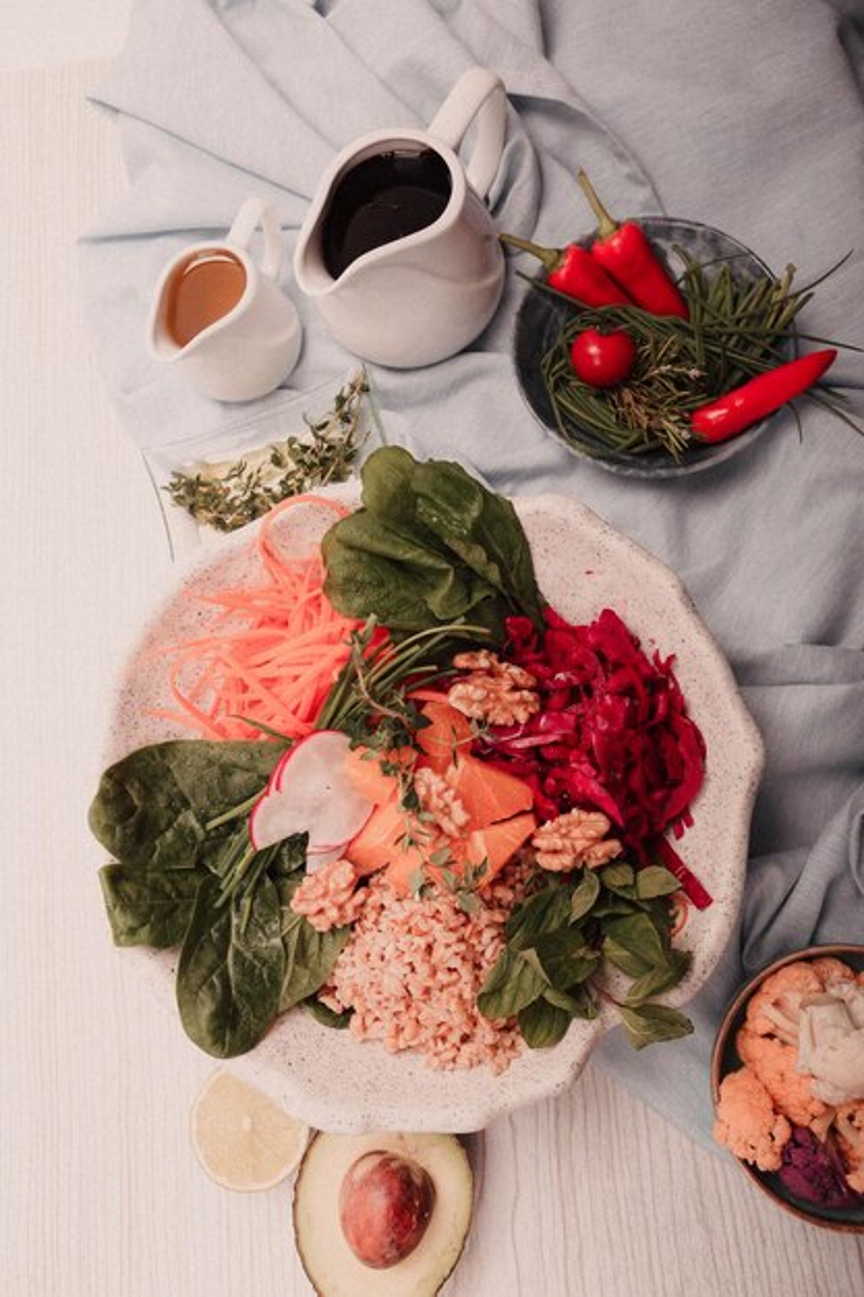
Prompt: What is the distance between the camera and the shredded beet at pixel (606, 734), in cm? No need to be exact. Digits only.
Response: 66

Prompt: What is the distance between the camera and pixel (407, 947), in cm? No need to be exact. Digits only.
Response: 65

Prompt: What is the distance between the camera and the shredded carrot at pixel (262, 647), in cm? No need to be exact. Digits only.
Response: 70

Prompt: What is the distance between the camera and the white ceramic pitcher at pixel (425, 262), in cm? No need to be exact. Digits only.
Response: 70

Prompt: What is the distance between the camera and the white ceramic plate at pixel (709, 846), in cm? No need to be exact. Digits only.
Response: 67

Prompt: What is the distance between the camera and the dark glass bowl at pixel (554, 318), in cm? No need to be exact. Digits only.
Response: 77

